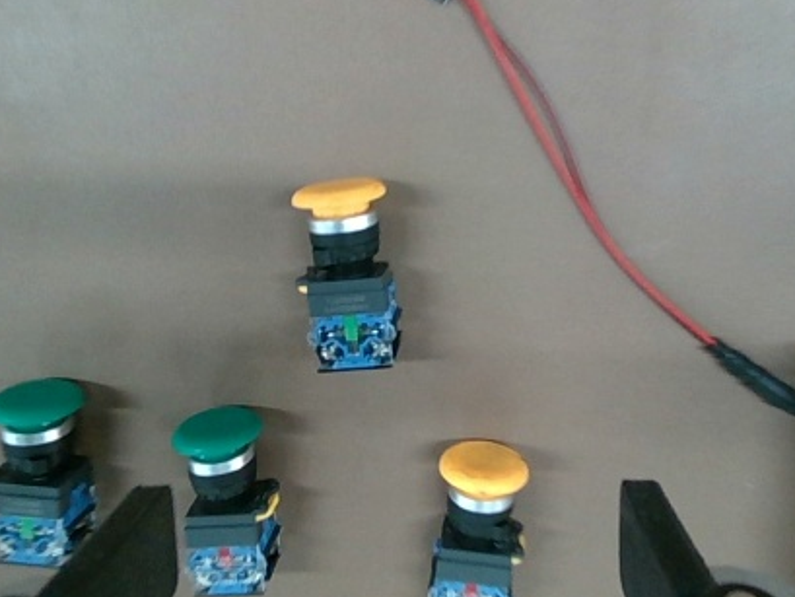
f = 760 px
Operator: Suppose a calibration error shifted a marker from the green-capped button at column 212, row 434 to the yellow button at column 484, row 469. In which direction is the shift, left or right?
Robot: right
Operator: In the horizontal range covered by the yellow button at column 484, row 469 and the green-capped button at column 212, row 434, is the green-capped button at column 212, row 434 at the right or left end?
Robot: left
